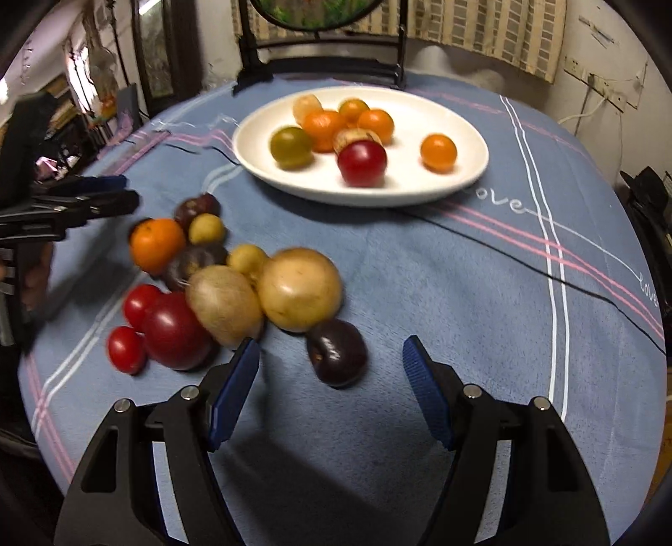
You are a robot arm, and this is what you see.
Q1. In the real world, how wide is the dark purple plum?
A1. I'd put it at 2.6 cm.

Q2. Could you estimate how far the dark purple plum is from the camera?
A2. 10.9 cm.

